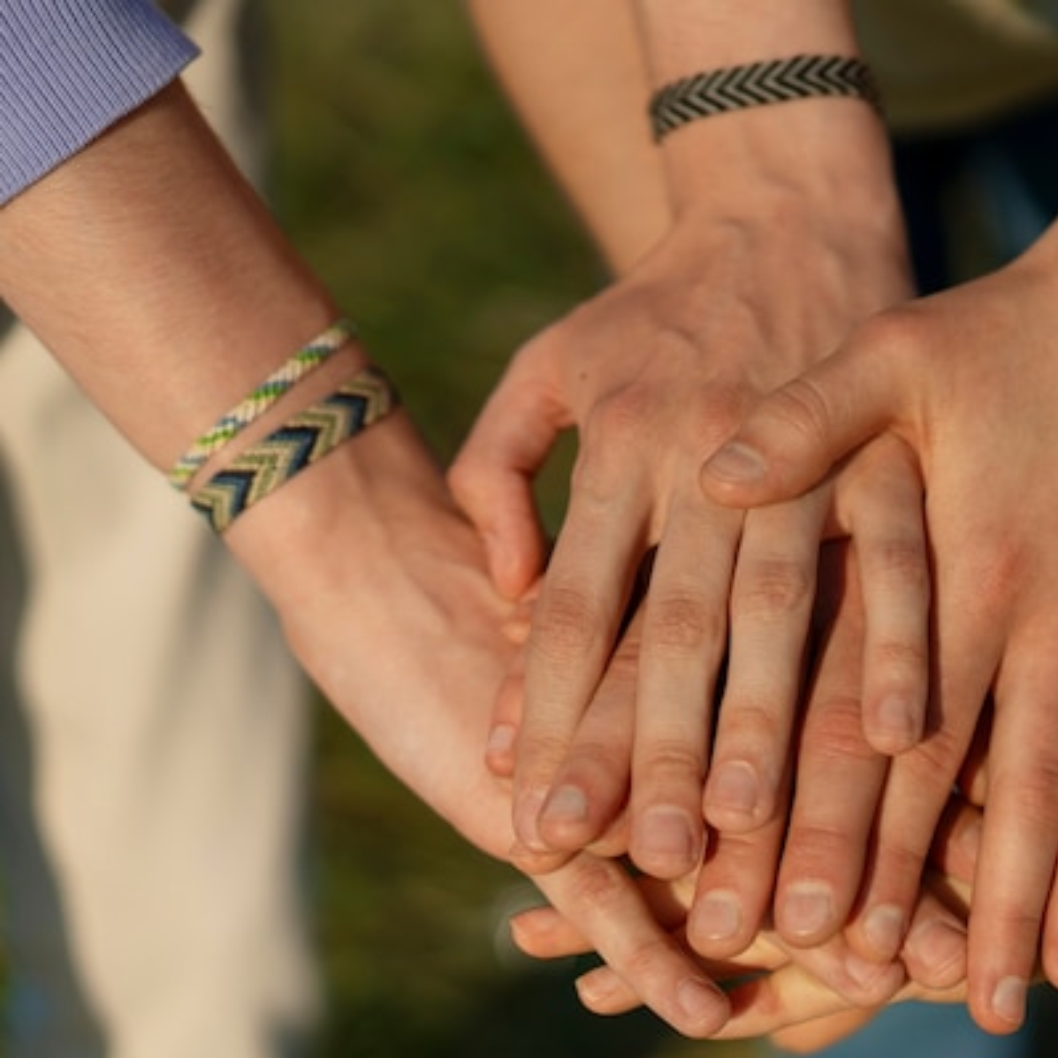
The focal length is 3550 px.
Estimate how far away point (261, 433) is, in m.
0.866
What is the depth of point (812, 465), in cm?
84.3
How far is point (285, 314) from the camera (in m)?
0.870
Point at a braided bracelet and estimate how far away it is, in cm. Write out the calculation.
Location: (759, 88)
Edges: (653, 104), (868, 70)
Size in pixels = sqrt((868 - 653)**2 + (104 - 70)**2) = 218 px
Real size ~ 5.5 cm
Depth = focal length * real size / size in pixels = 3550 * 5.5 / 218 = 89.6 cm
